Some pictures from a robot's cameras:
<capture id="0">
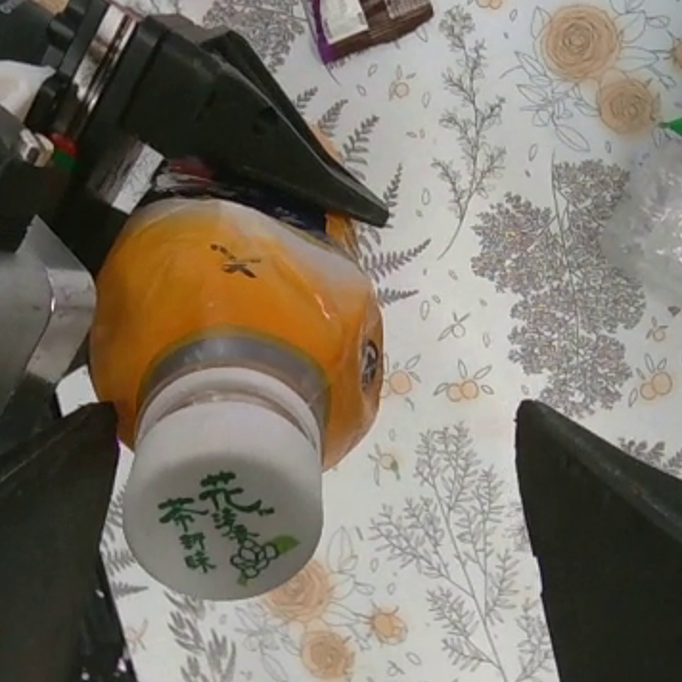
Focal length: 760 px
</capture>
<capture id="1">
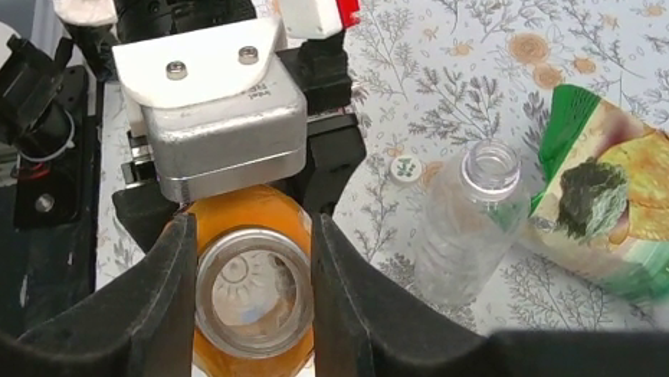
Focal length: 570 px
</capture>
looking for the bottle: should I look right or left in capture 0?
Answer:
left
